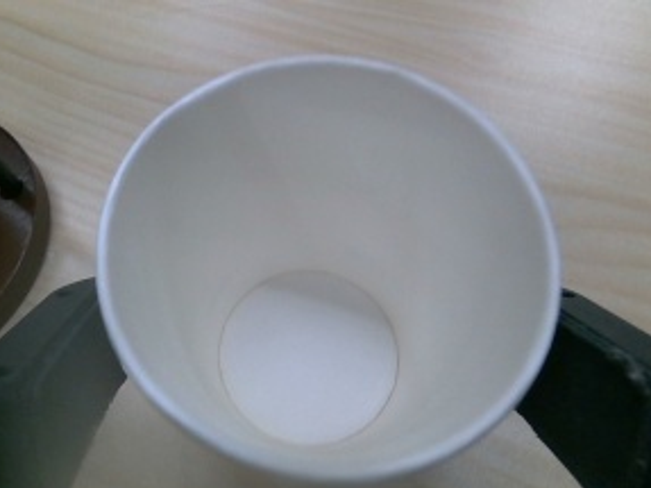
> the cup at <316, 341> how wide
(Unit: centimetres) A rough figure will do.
Roughly 6 cm.
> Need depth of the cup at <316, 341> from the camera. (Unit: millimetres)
About 151 mm.
